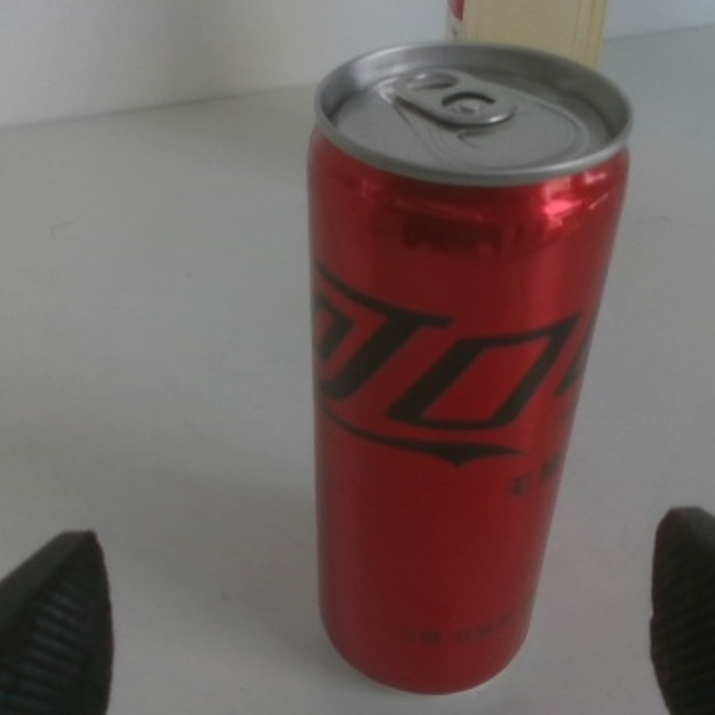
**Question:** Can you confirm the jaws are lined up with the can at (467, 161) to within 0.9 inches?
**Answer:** No

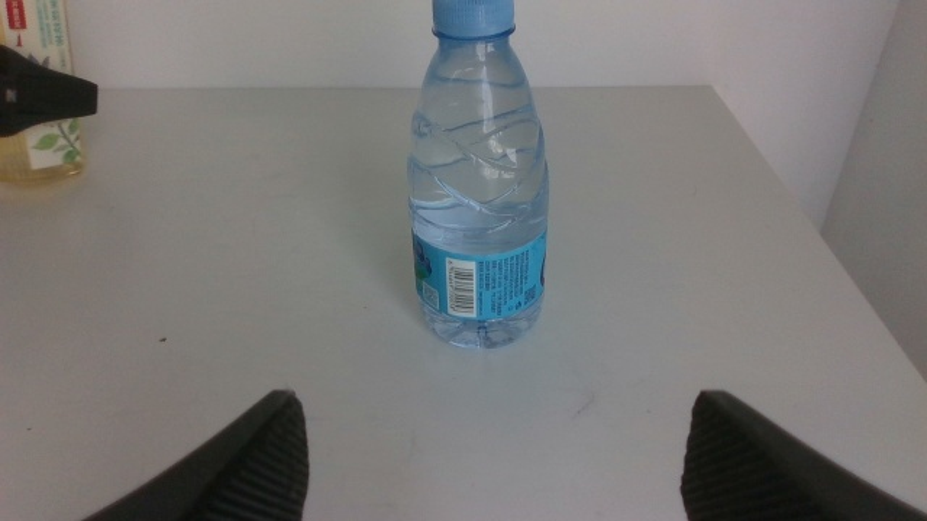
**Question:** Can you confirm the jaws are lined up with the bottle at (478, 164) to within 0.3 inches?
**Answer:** No

